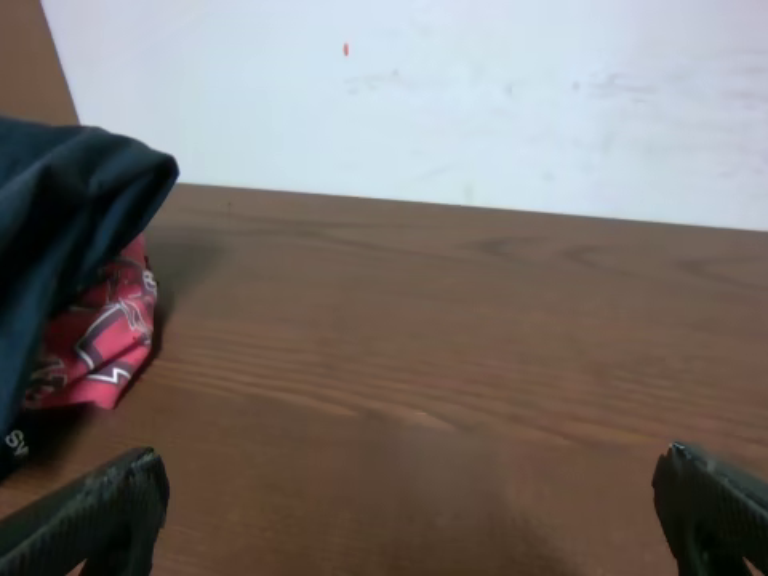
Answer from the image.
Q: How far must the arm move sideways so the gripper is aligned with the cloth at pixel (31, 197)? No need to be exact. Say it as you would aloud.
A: left by two hundred eight millimetres
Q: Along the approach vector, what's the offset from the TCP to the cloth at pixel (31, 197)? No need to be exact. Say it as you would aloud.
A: two hundred two millimetres
